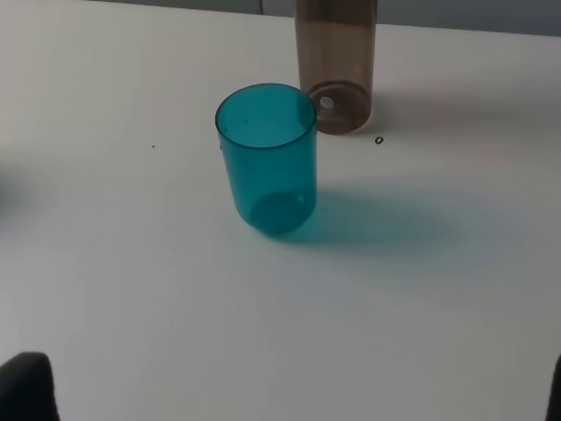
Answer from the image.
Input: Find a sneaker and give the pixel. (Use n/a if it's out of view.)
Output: n/a
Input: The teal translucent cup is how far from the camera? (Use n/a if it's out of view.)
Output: approximately 0.400m
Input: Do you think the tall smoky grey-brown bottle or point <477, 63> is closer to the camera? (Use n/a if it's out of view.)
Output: the tall smoky grey-brown bottle
